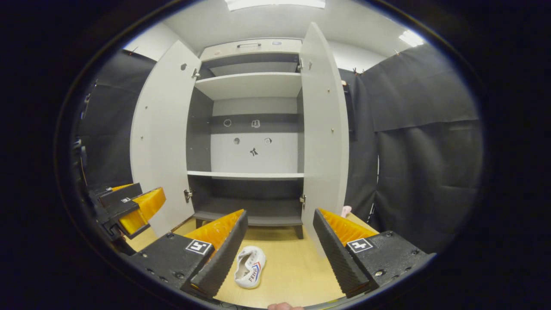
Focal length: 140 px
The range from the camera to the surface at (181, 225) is 49 cm.
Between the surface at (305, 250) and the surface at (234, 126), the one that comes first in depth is the surface at (305, 250).
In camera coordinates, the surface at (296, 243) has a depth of 46 cm.
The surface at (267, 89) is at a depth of 62 cm.
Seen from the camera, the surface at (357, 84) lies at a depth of 100 cm.
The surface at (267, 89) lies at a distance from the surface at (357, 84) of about 102 cm.
